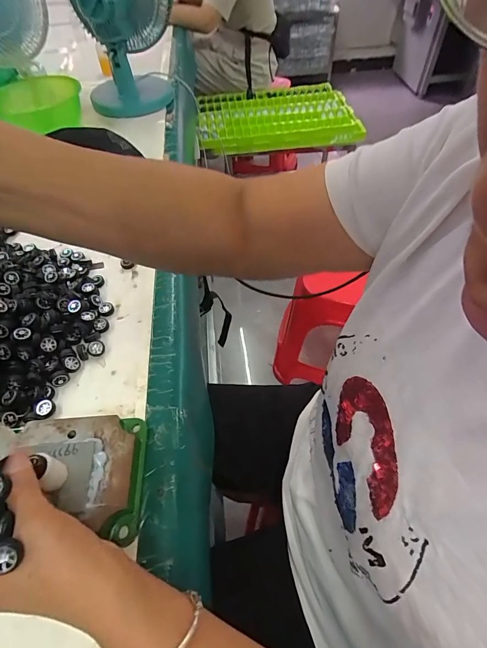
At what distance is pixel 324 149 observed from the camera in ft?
4.646

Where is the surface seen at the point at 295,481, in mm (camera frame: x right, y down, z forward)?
(62, 189, 416)

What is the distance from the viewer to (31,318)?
1.344 ft

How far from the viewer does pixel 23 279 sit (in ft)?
1.485

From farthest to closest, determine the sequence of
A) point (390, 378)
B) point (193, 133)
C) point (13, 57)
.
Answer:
1. point (193, 133)
2. point (13, 57)
3. point (390, 378)

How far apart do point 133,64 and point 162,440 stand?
44.62 inches

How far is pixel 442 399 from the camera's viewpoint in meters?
0.197

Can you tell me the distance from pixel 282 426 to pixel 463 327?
1.423 ft

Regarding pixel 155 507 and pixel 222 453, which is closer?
pixel 155 507

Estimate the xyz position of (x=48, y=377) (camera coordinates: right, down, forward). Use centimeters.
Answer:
(-22.6, 6.2, 40.2)

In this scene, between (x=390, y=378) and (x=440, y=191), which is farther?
(x=390, y=378)

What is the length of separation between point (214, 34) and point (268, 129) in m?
0.598

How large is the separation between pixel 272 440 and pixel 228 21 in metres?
1.722

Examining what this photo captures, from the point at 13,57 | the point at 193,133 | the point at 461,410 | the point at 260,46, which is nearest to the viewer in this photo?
the point at 461,410

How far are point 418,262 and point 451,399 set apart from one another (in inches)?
3.60

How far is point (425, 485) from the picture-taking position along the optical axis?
0.644 ft

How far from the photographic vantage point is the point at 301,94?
152.6cm

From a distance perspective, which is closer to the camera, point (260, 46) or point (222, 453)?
point (222, 453)

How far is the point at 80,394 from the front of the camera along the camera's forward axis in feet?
1.323

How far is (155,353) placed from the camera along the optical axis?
17.04 inches

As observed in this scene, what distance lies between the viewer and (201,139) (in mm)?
1236

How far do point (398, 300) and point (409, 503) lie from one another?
0.128 m

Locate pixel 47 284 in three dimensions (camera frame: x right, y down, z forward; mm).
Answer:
(-261, -52, 462)
